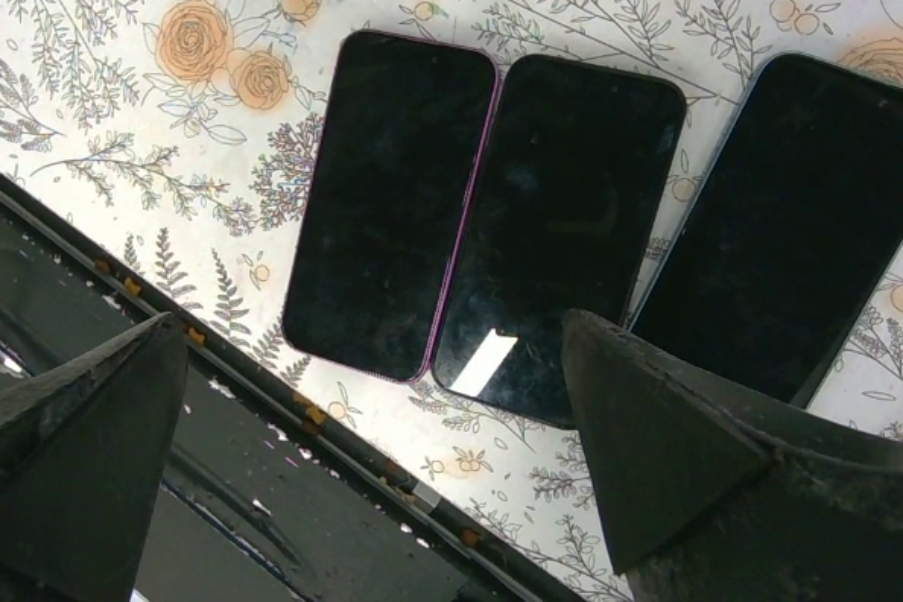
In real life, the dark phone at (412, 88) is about 0.144 m long.
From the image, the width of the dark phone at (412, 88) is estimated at 0.068 m.
